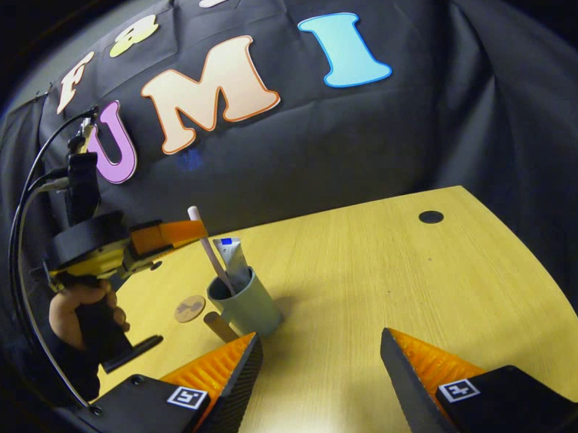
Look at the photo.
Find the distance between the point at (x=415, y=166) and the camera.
52.9 cm

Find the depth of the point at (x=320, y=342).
26.5 cm

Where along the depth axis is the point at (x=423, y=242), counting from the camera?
37.0 cm

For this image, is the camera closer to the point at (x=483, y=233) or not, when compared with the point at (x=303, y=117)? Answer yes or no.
yes

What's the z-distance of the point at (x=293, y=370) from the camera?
23.4 cm

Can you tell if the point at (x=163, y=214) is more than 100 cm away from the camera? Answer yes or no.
no

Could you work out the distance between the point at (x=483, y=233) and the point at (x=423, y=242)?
12.5 cm

